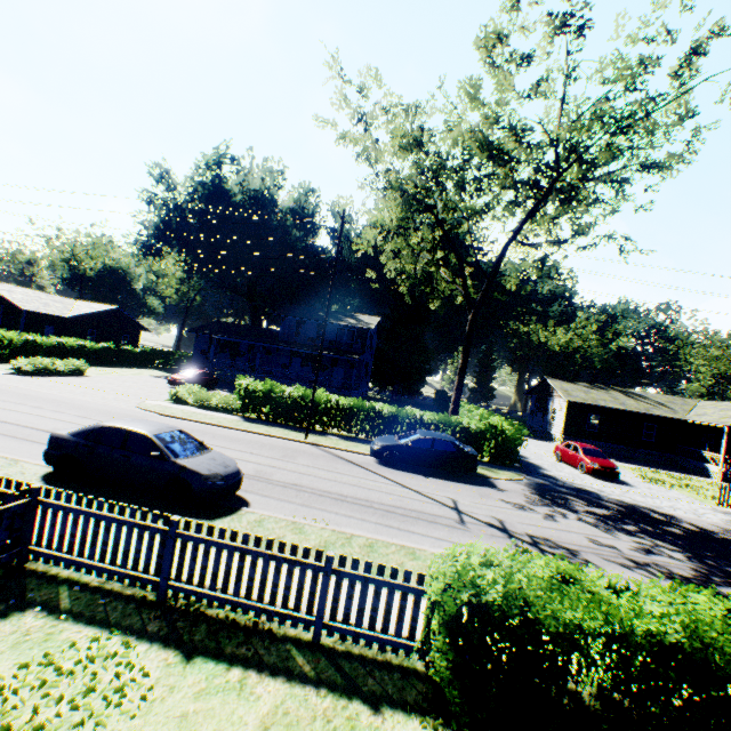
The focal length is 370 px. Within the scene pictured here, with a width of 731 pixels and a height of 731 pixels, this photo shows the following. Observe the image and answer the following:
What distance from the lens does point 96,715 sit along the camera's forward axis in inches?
151

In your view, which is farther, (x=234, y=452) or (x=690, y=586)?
(x=234, y=452)

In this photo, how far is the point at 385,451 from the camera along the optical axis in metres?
16.5

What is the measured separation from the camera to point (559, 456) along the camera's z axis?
2523cm

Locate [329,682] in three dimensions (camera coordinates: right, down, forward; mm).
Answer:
(-466, 4106, 4734)

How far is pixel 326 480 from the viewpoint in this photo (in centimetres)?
1292

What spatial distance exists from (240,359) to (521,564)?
41.1m

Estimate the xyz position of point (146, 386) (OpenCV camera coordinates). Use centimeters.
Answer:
(-1714, 166, 2864)

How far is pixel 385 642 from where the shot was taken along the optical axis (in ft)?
17.4

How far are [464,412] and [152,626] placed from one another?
96.0 ft

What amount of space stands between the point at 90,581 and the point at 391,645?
4836mm

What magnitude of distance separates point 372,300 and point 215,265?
84.5 ft

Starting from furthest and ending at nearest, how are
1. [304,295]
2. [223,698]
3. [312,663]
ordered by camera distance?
1. [304,295]
2. [312,663]
3. [223,698]

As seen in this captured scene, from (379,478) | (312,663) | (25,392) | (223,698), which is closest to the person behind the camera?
(223,698)

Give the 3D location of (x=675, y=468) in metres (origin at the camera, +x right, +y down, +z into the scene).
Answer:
(27.47, 9.16, 32.38)

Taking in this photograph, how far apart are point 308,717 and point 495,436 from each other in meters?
18.3

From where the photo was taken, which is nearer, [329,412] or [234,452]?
[234,452]

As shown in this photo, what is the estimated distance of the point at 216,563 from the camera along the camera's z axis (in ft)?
18.6

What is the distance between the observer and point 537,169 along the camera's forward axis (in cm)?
1889

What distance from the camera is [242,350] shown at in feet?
140

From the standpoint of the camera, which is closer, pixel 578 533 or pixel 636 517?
pixel 578 533

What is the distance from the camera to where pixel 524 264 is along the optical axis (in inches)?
1027

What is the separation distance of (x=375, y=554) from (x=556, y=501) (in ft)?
34.4
